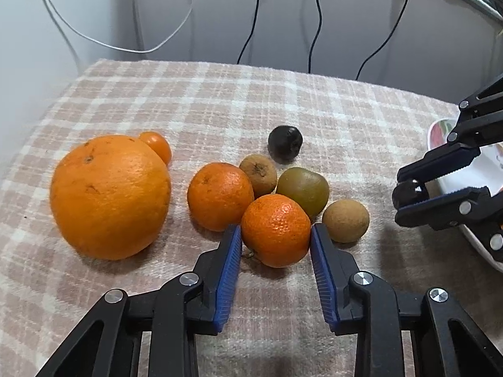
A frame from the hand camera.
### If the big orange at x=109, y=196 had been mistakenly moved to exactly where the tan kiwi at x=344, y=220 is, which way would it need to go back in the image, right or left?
left

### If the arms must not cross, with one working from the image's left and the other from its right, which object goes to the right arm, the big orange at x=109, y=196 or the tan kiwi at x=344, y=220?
the tan kiwi

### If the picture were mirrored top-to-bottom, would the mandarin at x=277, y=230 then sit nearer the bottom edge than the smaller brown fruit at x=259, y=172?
no

